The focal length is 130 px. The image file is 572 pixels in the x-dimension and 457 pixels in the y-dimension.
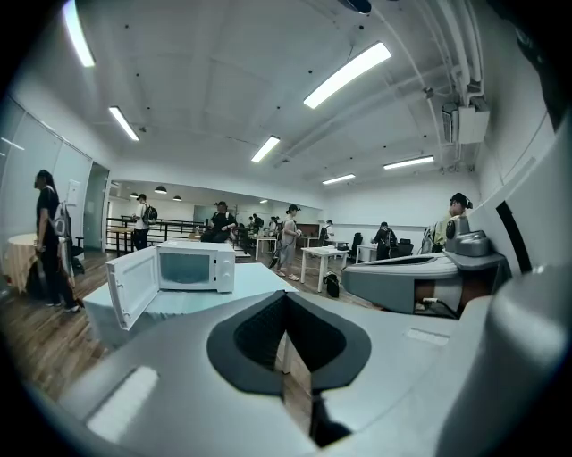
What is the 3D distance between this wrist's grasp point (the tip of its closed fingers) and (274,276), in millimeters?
1031

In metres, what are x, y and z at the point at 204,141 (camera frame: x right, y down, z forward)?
(-2.436, -2.536, 3.321)

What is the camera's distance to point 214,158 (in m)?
3.72

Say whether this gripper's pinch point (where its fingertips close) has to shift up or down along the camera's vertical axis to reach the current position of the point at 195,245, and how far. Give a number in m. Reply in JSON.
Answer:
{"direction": "down", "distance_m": 0.072}

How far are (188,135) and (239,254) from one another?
4.03 m

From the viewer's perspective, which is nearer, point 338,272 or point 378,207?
point 338,272

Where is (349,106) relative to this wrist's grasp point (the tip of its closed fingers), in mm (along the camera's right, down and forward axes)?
(1235, -2333, 1819)

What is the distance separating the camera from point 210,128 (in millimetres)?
2831

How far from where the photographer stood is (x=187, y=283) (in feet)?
2.02

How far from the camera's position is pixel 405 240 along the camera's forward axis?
3.24 m

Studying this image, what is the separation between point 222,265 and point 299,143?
3.56 metres

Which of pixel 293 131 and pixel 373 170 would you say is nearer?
pixel 293 131

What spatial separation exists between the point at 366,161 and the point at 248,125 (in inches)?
137.37

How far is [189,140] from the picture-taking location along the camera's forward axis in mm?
3164

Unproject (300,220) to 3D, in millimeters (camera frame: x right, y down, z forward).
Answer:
(737, -202, 6260)

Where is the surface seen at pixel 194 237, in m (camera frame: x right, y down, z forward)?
(-2.115, 0.298, 2.796)

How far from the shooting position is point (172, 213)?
16.939ft

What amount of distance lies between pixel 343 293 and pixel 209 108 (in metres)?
4.81

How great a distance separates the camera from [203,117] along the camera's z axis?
7.978ft

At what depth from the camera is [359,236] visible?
4.64 meters

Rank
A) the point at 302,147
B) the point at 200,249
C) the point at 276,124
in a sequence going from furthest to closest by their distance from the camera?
the point at 302,147 > the point at 276,124 > the point at 200,249

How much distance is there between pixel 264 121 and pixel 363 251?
16.830 feet

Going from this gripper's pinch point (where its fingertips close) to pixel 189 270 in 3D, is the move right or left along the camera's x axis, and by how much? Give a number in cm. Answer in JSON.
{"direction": "left", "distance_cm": 65.6}

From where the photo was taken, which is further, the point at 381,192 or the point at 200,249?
the point at 381,192

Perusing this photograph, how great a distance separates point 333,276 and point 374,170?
12.477 feet

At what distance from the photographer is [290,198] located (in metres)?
5.20

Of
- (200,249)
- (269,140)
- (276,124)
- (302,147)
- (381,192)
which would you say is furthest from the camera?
(381,192)
